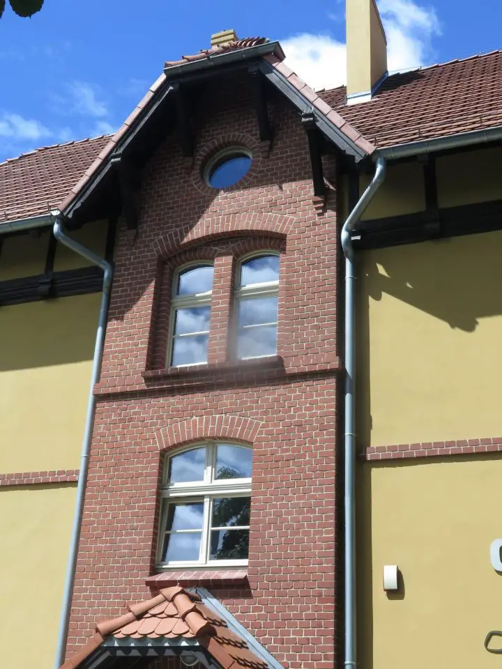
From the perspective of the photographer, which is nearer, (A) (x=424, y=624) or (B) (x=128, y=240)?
(A) (x=424, y=624)

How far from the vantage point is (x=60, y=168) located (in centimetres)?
1412

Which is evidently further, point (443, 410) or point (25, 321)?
point (25, 321)

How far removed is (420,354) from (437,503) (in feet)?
5.42

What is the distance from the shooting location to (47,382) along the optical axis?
37.2 feet

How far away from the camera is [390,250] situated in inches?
406

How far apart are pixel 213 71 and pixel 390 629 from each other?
22.6 ft

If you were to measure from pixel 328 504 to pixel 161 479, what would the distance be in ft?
6.69

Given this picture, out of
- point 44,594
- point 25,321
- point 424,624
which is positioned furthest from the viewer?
point 25,321

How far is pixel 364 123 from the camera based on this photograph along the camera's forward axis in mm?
11188

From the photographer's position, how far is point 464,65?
13.7m

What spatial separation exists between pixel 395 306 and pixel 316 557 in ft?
9.61

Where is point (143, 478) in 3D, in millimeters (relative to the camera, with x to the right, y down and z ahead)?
(-1209, 1615, 10023)

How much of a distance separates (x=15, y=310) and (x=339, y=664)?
6.43 metres

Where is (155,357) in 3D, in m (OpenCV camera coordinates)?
(-1.16, 0.28, 10.85)

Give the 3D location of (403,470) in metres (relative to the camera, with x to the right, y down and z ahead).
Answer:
(1.56, 1.40, 9.17)

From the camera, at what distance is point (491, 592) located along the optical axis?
8.34 meters

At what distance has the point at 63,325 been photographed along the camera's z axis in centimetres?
1166

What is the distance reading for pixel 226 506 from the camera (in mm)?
9742

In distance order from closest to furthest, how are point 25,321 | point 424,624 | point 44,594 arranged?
point 424,624 < point 44,594 < point 25,321

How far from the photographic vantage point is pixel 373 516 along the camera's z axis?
9.09 metres

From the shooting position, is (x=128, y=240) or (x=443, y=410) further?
(x=128, y=240)

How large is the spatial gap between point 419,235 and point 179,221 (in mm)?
3107
